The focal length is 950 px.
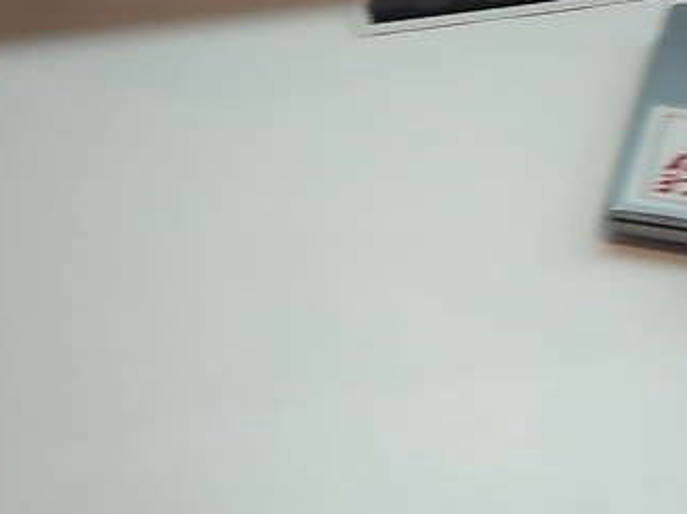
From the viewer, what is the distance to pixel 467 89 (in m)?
0.571

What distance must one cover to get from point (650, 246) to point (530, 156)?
0.095 meters

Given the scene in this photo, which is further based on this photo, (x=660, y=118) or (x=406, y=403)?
(x=660, y=118)

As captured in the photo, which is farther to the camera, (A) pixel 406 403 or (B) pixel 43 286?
(B) pixel 43 286

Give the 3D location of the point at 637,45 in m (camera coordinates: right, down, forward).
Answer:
(0.186, -0.134, 0.595)

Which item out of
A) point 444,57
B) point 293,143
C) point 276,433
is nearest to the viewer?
point 276,433

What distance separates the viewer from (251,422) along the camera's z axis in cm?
37.6

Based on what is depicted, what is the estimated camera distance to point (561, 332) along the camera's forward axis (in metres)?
0.398

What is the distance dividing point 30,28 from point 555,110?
386 millimetres

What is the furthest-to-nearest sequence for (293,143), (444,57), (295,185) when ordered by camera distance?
(444,57) → (293,143) → (295,185)

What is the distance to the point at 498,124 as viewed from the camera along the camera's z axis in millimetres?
536

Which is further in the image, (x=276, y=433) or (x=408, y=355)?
(x=408, y=355)

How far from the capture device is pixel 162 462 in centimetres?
36.5

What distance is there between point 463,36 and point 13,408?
37.8cm

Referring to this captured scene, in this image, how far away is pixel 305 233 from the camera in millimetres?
471

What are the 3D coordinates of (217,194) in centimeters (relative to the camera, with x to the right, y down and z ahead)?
(-6.6, -3.3, 50.6)

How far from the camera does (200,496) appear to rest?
35.0 centimetres

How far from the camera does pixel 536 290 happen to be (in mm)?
421

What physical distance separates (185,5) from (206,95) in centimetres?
14.2

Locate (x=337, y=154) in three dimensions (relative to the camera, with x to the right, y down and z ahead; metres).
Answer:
(-0.003, -0.057, 0.528)

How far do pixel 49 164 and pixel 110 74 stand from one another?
0.108 metres

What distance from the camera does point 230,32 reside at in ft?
2.176
